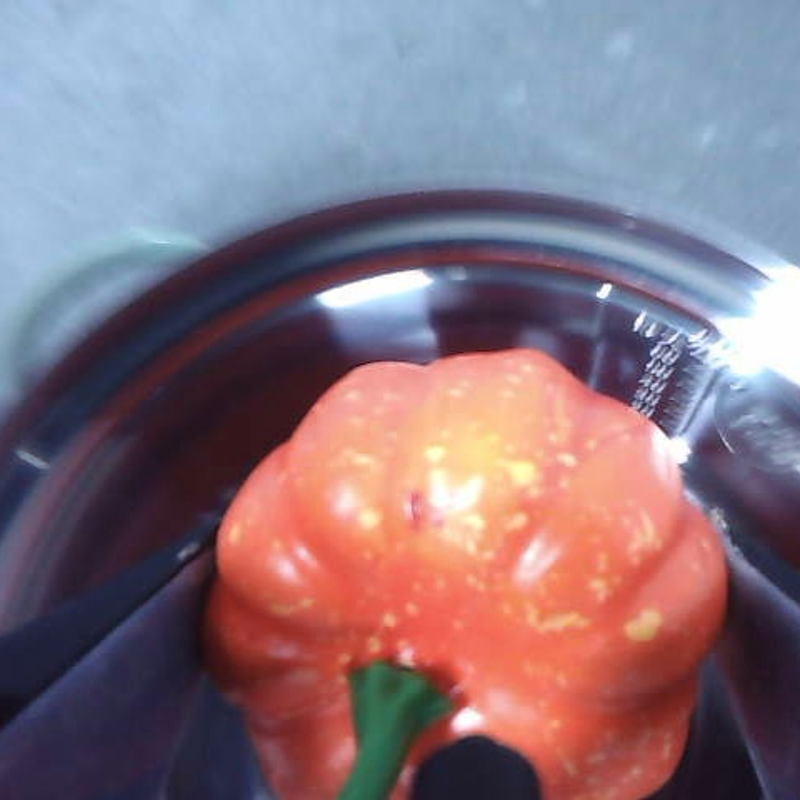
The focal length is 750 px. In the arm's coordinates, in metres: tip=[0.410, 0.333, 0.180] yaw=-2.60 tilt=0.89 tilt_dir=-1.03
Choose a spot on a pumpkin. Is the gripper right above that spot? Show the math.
Pumpkin: at (475, 565)
Spot straight below the gripper: (462, 542)
Error right in the image ≈ 0.002 m
Error up in the image ≈ -0.016 m
Image right, in the arm's axes = (cos(yaw), sin(yaw)) = (cos(-2.60), sin(-2.60)) = (-0.857, -0.516)
Image up, in the arm's axes = (-sin(yaw), cos(yaw)) = (0.516, -0.857)
Move = error right × image right + error up × image up = 0.002 × (-0.857, -0.516) + (-0.016) × (0.516, -0.857) = (-0.010, 0.013) m
Target = tip + move = (0.410, 0.333) + (-0.010, 0.013) = (0.400, 0.346) m
Distance to move = √((-0.010)² + 0.013²) = 0.016 m
Lined up (within 0.02 m)? 0.016 < 0.02, so yes
